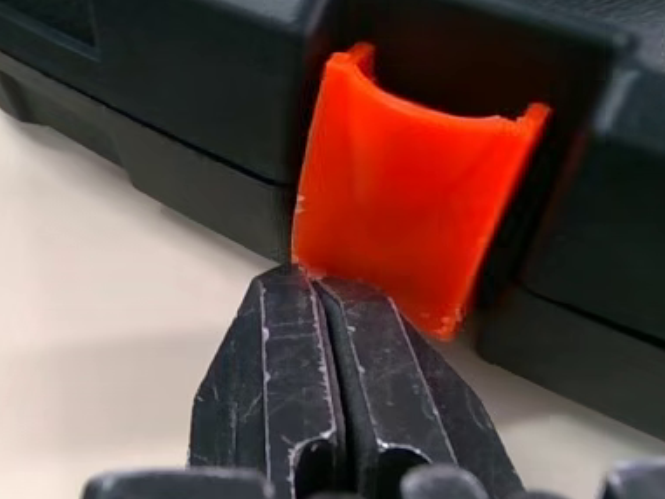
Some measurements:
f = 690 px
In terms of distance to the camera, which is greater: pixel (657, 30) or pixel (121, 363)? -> Pixel (121, 363).
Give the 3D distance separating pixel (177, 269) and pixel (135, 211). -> 1.9 centimetres.
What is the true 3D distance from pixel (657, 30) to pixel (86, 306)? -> 10.1 centimetres.
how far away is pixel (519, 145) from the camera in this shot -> 8.1 centimetres.
